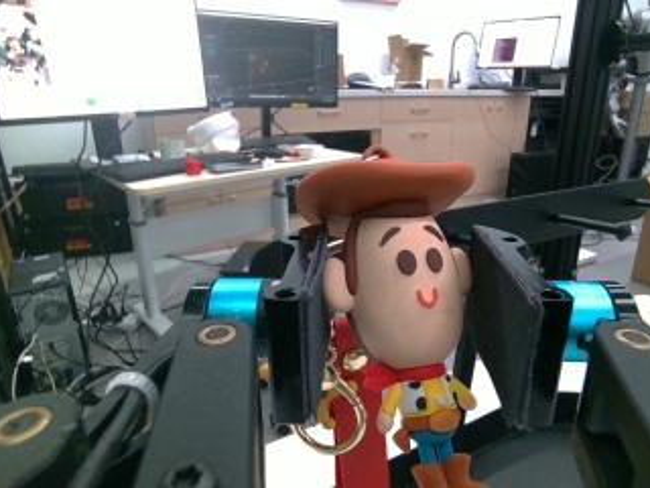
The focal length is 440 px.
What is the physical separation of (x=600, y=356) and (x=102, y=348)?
5.959 feet

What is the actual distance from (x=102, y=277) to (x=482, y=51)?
3199mm

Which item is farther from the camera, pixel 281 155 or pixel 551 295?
pixel 281 155

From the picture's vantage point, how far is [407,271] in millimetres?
90

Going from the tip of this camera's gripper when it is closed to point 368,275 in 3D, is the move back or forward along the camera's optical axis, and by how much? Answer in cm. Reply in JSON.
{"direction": "back", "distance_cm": 2.1}

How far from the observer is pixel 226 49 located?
5.223ft

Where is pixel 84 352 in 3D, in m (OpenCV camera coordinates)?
(-0.743, 0.337, 1.421)

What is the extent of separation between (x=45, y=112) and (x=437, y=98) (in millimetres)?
2242

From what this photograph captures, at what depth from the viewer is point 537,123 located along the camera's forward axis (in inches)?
131.70

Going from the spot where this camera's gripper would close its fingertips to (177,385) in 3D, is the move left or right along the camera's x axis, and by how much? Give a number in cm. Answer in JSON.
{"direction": "left", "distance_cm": 3.8}

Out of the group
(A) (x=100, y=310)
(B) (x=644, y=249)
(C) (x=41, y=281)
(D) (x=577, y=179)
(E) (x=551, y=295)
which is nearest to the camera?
(E) (x=551, y=295)

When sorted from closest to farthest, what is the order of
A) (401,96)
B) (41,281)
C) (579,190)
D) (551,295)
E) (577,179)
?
(551,295) < (579,190) < (577,179) < (41,281) < (401,96)

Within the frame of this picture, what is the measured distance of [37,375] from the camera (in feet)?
4.39

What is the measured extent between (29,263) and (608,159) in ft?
12.10

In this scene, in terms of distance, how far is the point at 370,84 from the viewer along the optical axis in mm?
2714

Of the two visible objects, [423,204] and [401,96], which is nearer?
[423,204]

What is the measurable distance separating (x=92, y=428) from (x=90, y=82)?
150.2 centimetres

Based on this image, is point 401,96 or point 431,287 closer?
point 431,287

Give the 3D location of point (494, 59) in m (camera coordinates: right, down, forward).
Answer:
(1.366, -1.481, 3.442)

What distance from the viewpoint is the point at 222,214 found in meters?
1.79

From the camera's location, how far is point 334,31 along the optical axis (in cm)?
170.1

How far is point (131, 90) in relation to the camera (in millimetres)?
1395

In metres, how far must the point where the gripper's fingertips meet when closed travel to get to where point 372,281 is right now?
0.02

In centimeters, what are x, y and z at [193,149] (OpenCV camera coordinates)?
(-47.1, -34.3, 163.7)

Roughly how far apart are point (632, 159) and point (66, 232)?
144.56 inches

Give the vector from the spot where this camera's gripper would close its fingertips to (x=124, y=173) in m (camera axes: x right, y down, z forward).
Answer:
(-0.560, -0.199, 1.130)

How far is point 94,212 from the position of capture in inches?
93.65
